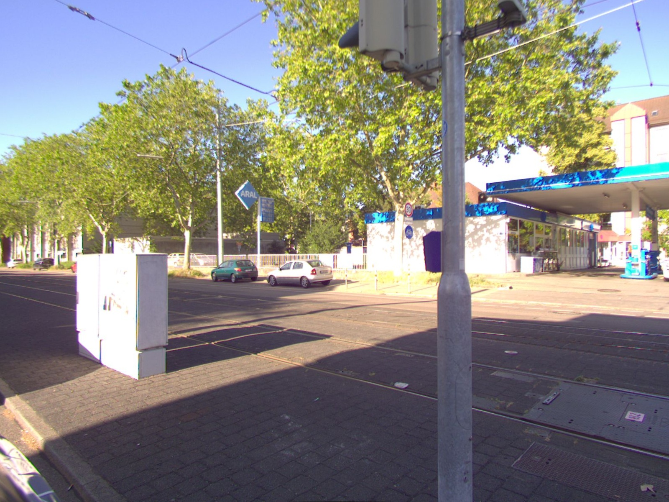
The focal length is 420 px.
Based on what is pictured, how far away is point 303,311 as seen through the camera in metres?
10.4

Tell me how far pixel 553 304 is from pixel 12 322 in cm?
1482

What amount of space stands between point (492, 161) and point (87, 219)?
39.8 meters

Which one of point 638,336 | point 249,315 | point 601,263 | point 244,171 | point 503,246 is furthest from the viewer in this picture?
point 601,263

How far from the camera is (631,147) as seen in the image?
48584mm

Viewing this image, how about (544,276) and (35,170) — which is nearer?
(544,276)

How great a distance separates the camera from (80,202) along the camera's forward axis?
4298 cm

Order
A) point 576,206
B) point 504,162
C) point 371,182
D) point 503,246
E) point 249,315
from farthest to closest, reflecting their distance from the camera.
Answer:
point 576,206 > point 371,182 > point 503,246 > point 504,162 > point 249,315

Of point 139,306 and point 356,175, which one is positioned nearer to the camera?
point 139,306

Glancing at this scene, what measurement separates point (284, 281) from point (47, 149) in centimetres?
3478

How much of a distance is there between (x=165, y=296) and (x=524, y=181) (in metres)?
21.0

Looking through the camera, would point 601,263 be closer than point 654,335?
No

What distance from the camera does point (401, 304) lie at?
12670 millimetres

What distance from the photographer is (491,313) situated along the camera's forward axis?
994cm

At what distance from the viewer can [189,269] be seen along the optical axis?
3250cm

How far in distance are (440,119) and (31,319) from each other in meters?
11.2

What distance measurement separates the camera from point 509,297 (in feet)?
50.0

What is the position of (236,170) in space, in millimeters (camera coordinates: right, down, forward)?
(-7745, -6195, 32975)

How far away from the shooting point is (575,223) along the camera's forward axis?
33.7 m

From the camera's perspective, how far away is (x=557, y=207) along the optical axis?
29.1 meters

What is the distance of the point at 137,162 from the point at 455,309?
25994mm

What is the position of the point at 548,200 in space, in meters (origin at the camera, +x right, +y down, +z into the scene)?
(13.05, -3.02, 25.19)

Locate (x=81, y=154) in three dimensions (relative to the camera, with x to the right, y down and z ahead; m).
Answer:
(-28.06, -10.41, 46.77)
